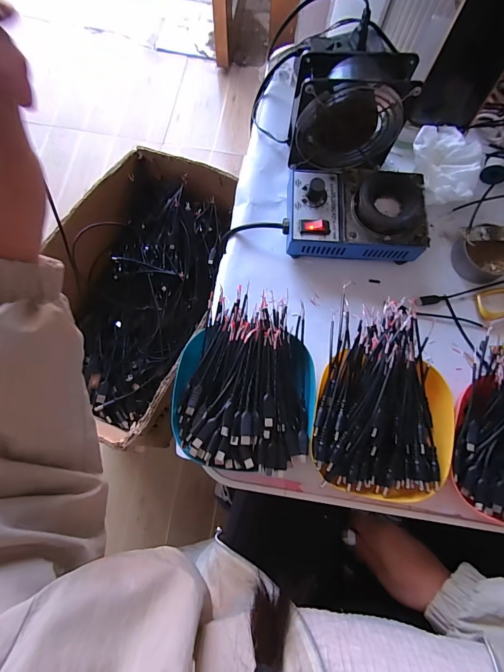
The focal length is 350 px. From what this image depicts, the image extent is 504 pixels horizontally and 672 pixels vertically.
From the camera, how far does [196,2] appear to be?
45.56 inches

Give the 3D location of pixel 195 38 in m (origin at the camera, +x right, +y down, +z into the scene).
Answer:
(-0.179, -0.947, 1.122)

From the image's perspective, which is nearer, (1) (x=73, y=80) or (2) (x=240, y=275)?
(2) (x=240, y=275)

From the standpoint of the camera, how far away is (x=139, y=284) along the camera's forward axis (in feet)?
2.156

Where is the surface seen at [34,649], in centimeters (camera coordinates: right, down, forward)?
(-11.3, 16.3, 18.3)

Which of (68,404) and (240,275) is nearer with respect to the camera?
(68,404)

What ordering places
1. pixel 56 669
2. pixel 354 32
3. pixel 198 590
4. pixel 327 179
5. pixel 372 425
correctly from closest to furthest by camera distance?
pixel 56 669 < pixel 198 590 < pixel 372 425 < pixel 327 179 < pixel 354 32

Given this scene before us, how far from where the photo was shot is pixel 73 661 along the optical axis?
189mm

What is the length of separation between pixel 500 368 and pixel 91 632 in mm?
398

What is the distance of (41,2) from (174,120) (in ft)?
2.042

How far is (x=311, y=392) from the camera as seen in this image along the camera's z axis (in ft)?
1.157

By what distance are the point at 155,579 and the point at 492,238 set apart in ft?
1.559

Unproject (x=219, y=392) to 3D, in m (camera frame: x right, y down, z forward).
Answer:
(-0.031, 0.054, 0.336)

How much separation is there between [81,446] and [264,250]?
0.277 m

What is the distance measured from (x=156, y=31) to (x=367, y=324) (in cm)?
130.3

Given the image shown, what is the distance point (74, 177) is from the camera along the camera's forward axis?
3.384 ft

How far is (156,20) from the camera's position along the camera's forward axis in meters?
1.142

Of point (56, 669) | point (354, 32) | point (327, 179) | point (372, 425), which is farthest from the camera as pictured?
point (354, 32)

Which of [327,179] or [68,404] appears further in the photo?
[327,179]

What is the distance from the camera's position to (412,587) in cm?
36.8

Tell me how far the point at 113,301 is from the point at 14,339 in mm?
457

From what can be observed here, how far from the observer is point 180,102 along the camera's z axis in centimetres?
108.1

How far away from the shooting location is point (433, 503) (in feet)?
1.180
